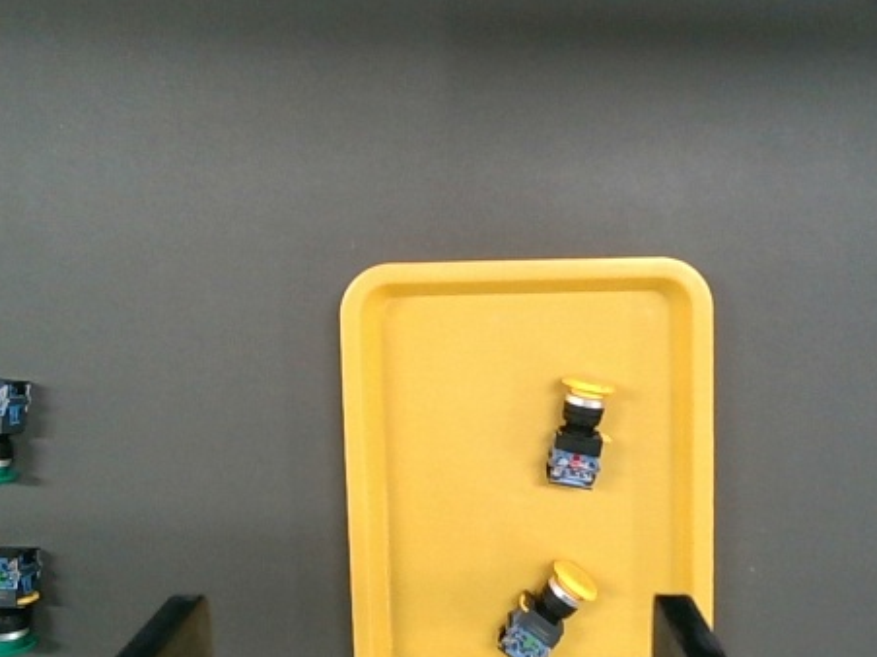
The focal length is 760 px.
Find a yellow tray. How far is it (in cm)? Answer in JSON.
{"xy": [457, 352], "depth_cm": 56.6}
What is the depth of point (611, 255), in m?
0.558
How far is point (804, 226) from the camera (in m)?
0.552
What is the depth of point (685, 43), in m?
0.545
